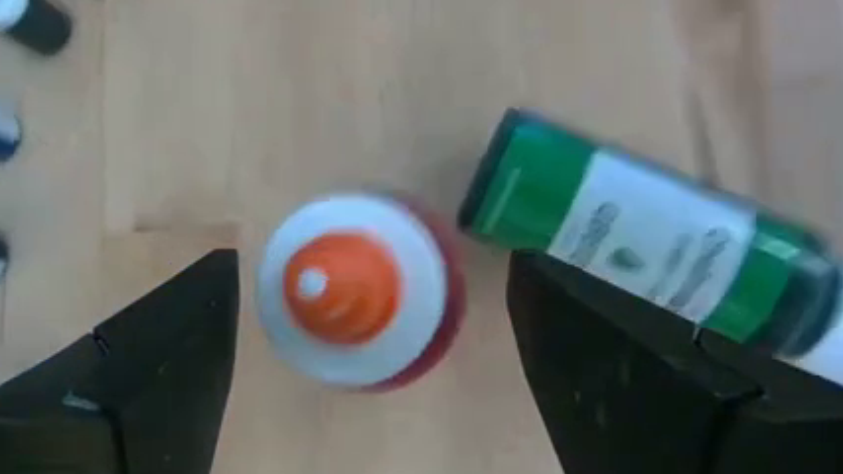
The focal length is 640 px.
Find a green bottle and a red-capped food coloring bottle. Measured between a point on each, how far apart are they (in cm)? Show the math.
Green bottle: pixel (569, 198), depth ≈ 14.5 cm
Red-capped food coloring bottle: pixel (362, 285), depth ≈ 8.3 cm
Gap across the image ≈ 5.1 cm
Depth gap = 14.5 − 8.3 = 6.2 cm
Total distance = √(gap across the image² + depth gap²) = √(5.1² + 6.2²) = 8.0 cm
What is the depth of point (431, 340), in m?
0.09
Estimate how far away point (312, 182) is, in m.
0.19
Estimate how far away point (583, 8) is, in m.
0.19
